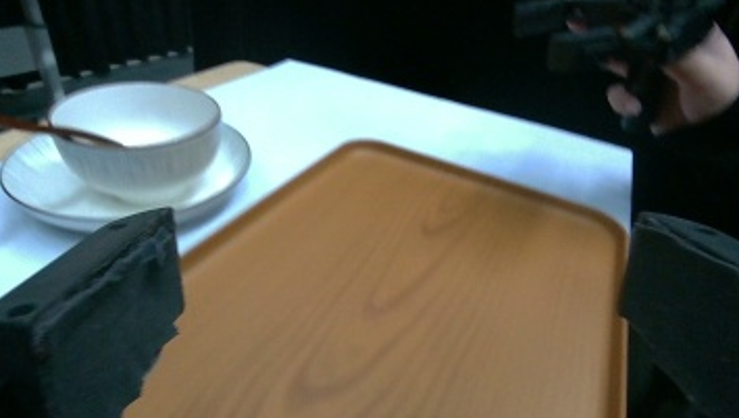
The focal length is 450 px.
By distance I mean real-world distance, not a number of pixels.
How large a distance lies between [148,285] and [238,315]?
20.2 cm

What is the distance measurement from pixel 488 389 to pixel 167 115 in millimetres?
318

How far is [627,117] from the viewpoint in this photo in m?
0.384

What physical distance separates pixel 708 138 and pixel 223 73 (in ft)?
1.992

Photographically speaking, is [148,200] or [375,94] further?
[375,94]

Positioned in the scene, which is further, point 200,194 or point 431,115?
point 431,115

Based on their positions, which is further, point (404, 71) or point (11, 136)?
point (404, 71)

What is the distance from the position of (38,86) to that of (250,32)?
3.698 feet

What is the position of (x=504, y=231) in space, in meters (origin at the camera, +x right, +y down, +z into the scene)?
(0.111, 0.019, 0.372)

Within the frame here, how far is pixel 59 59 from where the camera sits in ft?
6.444

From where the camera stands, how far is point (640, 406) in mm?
245

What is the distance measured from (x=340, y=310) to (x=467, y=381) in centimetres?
8.4

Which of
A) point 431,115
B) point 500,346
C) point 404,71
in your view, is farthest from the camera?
point 404,71

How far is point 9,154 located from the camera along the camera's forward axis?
0.330 metres

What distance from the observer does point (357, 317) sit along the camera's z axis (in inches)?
10.87

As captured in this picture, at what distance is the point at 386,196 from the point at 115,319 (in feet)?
1.112

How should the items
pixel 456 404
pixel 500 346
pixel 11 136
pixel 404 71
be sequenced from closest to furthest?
1. pixel 456 404
2. pixel 500 346
3. pixel 11 136
4. pixel 404 71

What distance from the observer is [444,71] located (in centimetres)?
131.0

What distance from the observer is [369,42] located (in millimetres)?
1393

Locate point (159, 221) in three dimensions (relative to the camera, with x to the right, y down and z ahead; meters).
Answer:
(-0.038, 0.002, 0.080)

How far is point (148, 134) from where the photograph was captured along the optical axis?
368 millimetres

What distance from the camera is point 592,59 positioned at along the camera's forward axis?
1.032ft

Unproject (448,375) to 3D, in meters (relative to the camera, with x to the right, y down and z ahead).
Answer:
(0.043, 0.091, 0.248)
